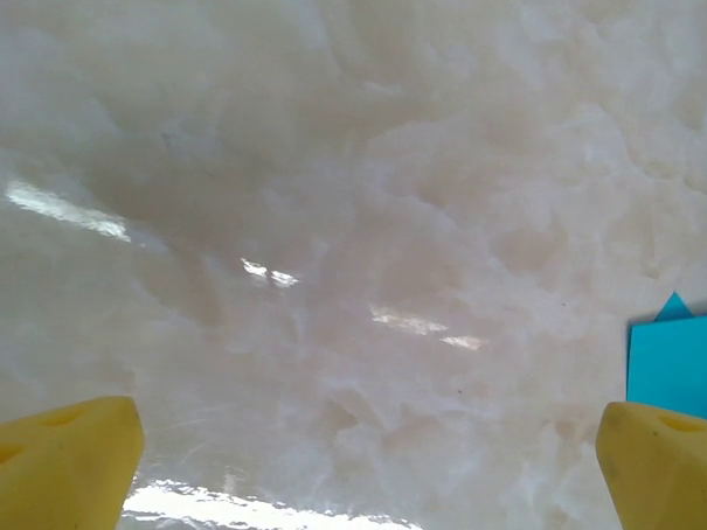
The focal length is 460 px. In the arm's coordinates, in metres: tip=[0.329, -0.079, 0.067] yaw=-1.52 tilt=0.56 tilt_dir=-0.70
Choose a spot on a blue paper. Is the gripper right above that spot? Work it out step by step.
Blue paper: pixel (686, 362)
Where the gripper would land: (299, 353)
Gap right in the image ≈ 0.169 m
Gap up in the image ≈ -0.018 m
Image right, in the arm's axes = (cos(yaw), sin(yaw)) = (cos(-1.52), sin(-1.52)) = (0.051, -0.999)
Image up, in the arm's axes = (-sin(yaw), cos(yaw)) = (0.999, 0.051)
Move = gap right × image right + gap up × image up = 0.169 × (0.051, -0.999) + (-0.018) × (0.999, 0.051) = (-0.009, -0.170) m
New position = tip + move = (0.329, -0.079) + (-0.009, -0.170) = (0.320, -0.249) m
Distance to move = √((-0.009)² + (-0.170)²) = 0.170 m
Lined up (within 0.02 m)? 0.170 ≥ 0.02, so no
